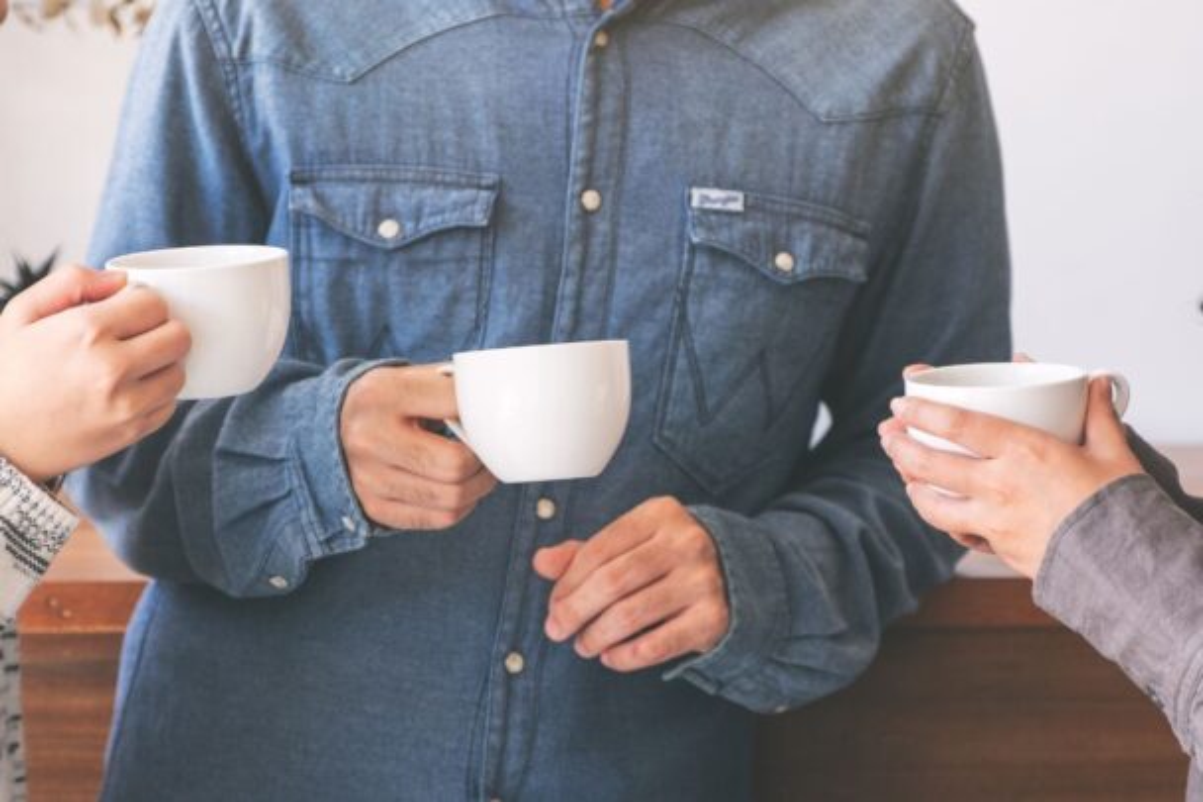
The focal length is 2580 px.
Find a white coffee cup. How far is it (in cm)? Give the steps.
Location: (1016, 395)
Edges: (907, 393), (1128, 399)
Size in the image = sqrt((1128 - 907)**2 + (399 - 393)**2) = 221 px
Physical size ~ 12.0 cm
Depth = focal length * physical size / size in the image = 2580 * 12.0 / 221 = 140.1 cm
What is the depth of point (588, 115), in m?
1.697
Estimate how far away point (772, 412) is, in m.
1.765
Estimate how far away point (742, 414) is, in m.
1.747
